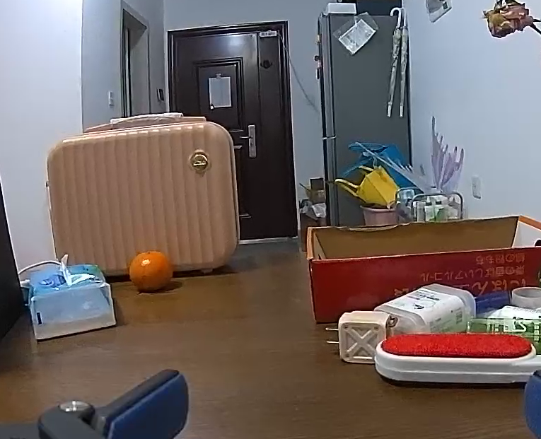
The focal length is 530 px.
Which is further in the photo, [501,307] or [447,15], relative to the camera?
[447,15]

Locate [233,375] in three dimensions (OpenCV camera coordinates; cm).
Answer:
(-3.5, 13.6, 45.4)

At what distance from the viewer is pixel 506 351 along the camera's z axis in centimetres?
37.2

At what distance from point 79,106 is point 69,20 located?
1.717 ft

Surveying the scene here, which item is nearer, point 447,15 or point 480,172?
point 480,172

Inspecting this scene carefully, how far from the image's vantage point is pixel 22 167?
9.623 ft

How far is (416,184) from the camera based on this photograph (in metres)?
2.753

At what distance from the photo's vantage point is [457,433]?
0.319 meters

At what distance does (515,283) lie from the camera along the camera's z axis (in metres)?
0.542

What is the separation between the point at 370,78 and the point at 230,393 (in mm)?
3144

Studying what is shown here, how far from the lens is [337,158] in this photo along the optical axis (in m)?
3.384

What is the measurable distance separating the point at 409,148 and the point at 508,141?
155.1 centimetres

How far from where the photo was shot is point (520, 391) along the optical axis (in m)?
0.359

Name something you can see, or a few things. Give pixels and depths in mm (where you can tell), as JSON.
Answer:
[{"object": "beige plug adapter", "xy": [361, 338], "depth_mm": 448}, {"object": "green bottle", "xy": [531, 335]}, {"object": "white bottle", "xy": [428, 310], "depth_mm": 455}, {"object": "red cardboard box", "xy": [446, 275], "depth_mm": 546}]

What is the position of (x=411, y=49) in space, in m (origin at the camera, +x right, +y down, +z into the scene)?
(0.862, -1.081, 3.134)

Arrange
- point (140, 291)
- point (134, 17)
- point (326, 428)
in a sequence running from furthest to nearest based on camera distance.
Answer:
point (134, 17) > point (140, 291) > point (326, 428)

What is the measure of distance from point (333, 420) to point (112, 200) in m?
0.565

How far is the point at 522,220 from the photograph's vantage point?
730mm
